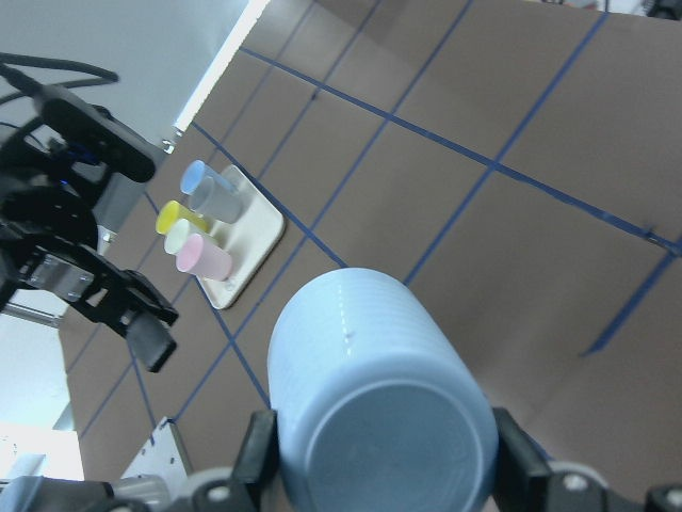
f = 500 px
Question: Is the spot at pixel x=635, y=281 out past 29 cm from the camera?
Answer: Yep

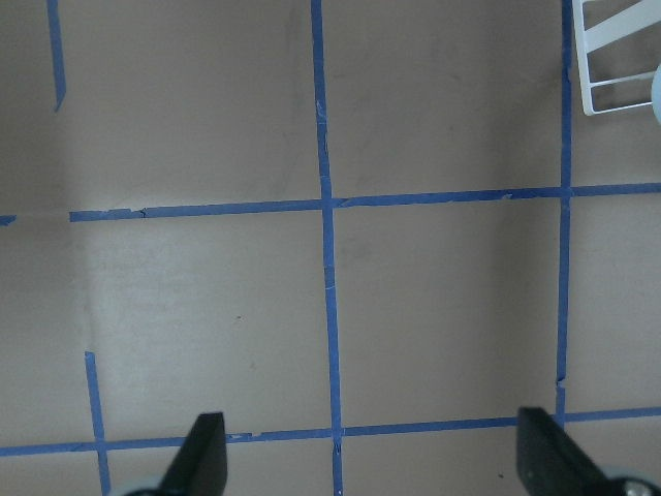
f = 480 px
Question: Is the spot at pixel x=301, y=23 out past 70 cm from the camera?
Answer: Nope

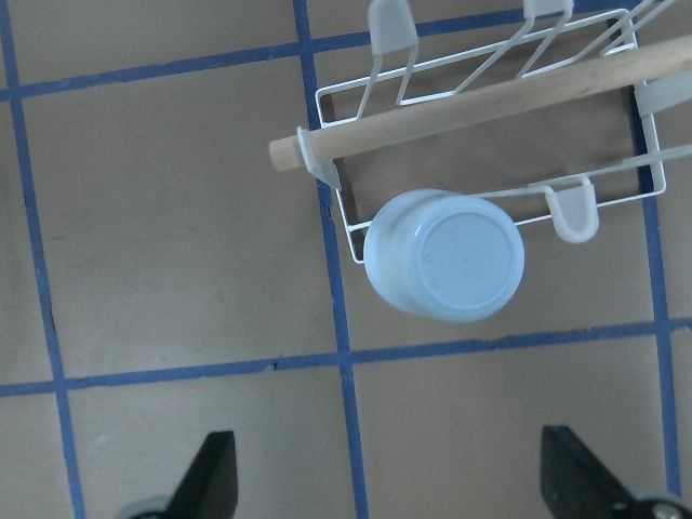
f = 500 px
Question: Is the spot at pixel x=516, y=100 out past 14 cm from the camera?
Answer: Yep

